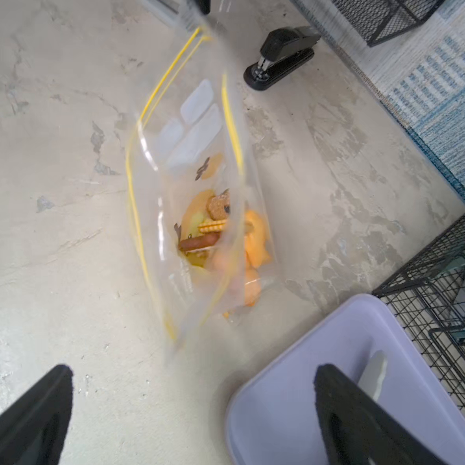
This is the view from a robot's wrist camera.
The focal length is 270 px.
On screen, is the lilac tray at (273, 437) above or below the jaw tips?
Below.

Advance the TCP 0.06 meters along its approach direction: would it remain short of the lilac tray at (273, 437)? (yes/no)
Yes.

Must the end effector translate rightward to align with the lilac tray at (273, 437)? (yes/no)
Yes.

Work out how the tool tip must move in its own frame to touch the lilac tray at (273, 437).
Right 0.070 meters, down 0.175 meters and forward 0.077 meters.

